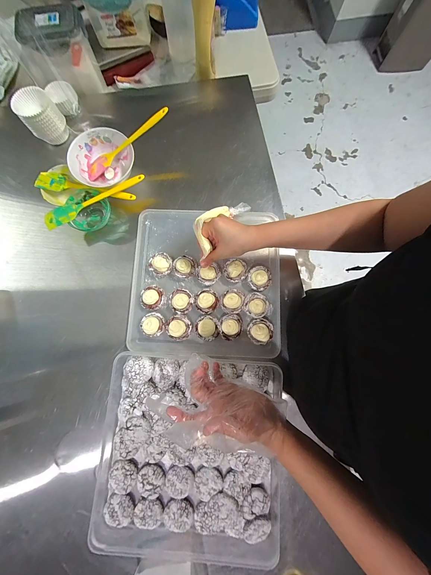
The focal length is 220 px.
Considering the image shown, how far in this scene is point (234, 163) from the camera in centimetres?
48.8

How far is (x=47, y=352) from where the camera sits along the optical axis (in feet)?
1.670

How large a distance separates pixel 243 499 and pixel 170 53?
1.054 meters

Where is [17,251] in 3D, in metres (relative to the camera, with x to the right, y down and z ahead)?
(-0.412, -0.075, 0.449)

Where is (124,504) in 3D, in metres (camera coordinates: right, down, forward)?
(-0.154, 0.366, 0.364)

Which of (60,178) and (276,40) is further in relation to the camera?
(276,40)

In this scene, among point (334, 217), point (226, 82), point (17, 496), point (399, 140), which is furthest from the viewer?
point (399, 140)

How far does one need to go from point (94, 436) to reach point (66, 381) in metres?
0.143

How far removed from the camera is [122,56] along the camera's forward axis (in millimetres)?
553

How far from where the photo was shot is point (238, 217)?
1.529 ft

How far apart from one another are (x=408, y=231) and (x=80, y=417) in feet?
2.382

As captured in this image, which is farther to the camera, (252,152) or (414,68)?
(414,68)

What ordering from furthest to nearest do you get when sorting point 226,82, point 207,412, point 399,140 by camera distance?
point 399,140 > point 226,82 > point 207,412

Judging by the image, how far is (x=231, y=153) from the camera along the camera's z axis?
49.3 cm

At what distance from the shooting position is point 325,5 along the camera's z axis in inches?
59.41

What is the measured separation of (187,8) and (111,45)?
216mm

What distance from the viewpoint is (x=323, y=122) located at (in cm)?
139.9

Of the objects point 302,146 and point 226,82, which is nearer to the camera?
point 226,82

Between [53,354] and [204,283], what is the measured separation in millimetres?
410

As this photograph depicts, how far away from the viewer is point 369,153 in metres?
1.355

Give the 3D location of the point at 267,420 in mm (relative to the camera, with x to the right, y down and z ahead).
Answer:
(62, 157, 255)

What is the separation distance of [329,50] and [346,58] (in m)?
0.134

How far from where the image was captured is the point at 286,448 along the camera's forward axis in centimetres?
25.4
